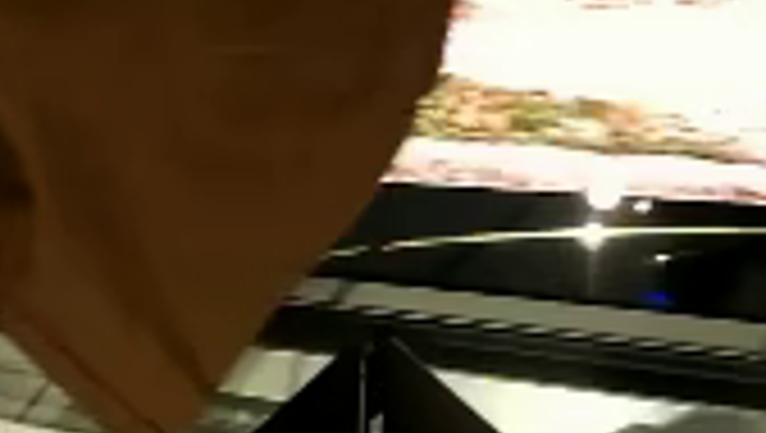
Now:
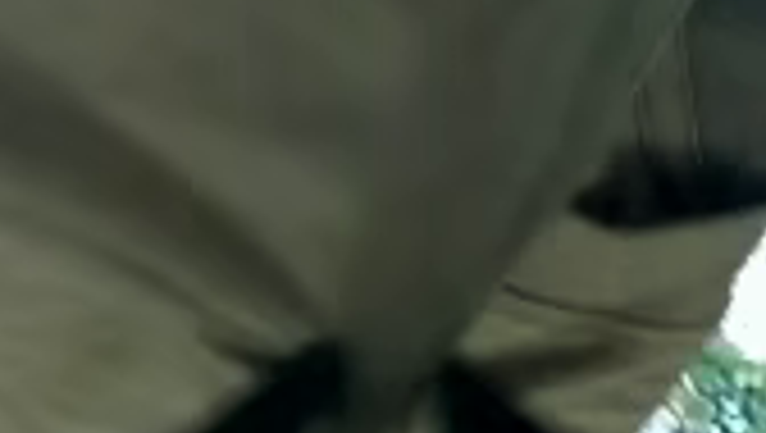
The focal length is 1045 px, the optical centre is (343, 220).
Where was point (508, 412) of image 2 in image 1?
on the gripper
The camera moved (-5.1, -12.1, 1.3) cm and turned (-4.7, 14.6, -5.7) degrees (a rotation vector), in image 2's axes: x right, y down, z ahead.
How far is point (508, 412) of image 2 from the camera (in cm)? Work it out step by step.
Match in image 1: it moves with the camera, so can't triangulate
Estimated depth: about 16.9 cm
